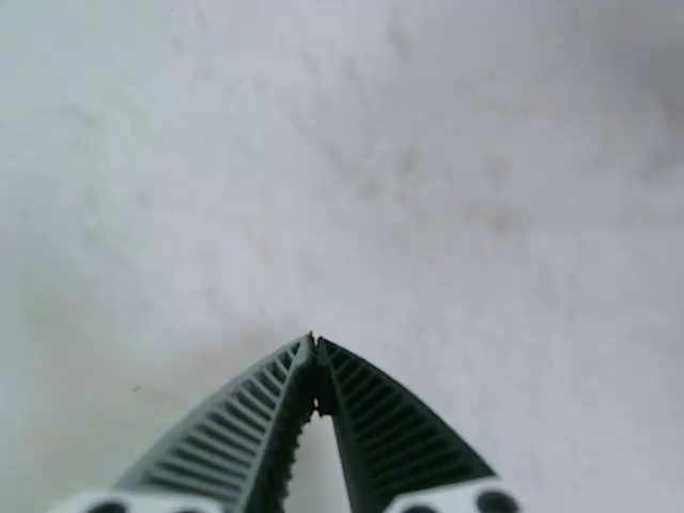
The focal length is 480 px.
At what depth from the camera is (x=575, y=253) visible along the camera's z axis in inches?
5.59

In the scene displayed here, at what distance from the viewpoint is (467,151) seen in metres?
0.147

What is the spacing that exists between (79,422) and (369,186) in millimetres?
115

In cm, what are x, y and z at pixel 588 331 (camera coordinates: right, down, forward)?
(7.4, 2.3, 14.0)

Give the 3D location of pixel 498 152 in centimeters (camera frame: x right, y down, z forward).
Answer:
(5.0, -2.9, 14.6)

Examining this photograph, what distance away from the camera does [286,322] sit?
0.147m

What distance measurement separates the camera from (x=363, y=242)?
14.7 centimetres

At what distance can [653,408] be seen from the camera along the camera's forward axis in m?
0.137

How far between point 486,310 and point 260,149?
84mm

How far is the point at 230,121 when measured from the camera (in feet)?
0.503

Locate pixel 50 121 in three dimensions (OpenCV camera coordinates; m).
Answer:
(-0.090, -0.042, 0.158)

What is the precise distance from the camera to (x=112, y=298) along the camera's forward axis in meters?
0.152

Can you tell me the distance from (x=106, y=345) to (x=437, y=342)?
10.1 centimetres

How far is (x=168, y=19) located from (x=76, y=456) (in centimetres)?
14.0

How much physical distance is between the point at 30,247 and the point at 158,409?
6.6 centimetres

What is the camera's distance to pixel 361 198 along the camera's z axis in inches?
5.83

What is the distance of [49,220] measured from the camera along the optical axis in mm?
155
